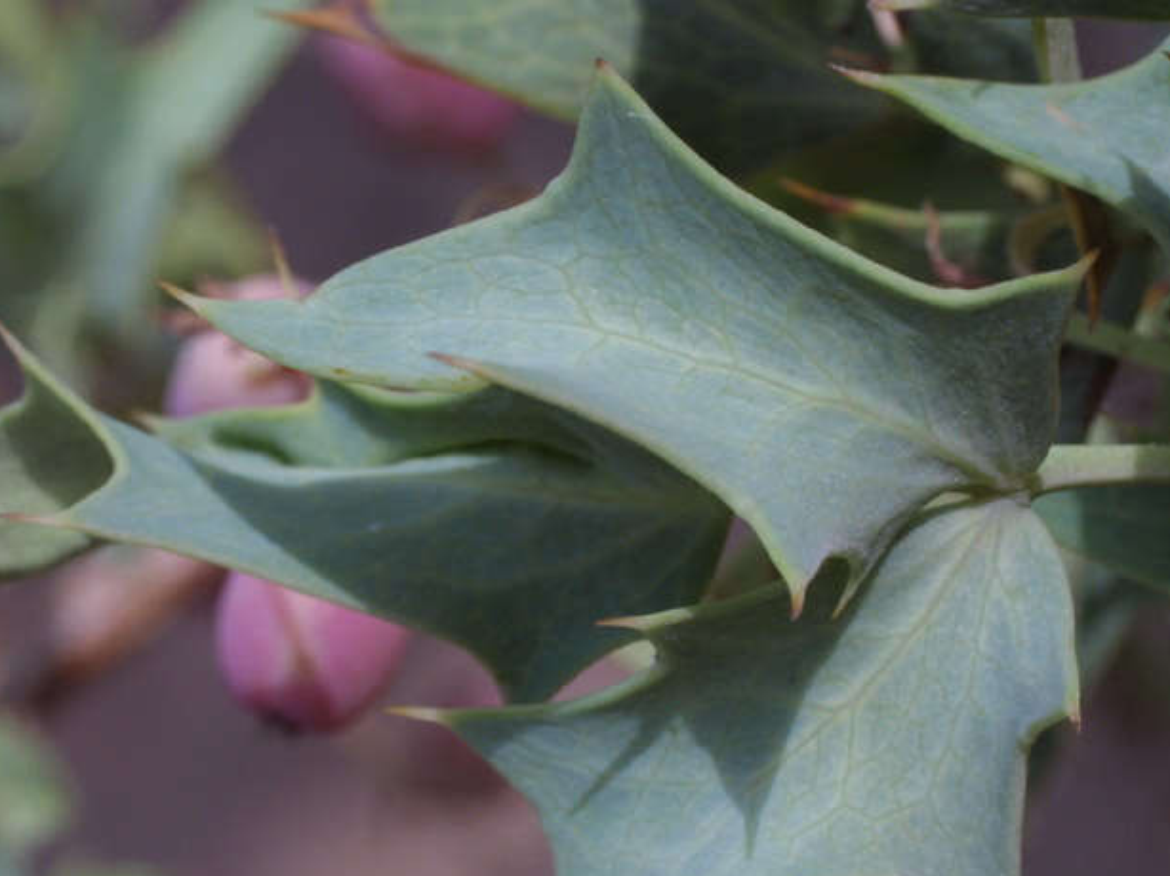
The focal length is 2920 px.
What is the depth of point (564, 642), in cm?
10.9
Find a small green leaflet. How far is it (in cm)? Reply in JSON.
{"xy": [239, 497], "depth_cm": 10.6}
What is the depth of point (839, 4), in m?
0.117
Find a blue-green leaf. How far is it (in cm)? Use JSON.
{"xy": [709, 338], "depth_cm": 9.8}
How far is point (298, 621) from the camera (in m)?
0.128
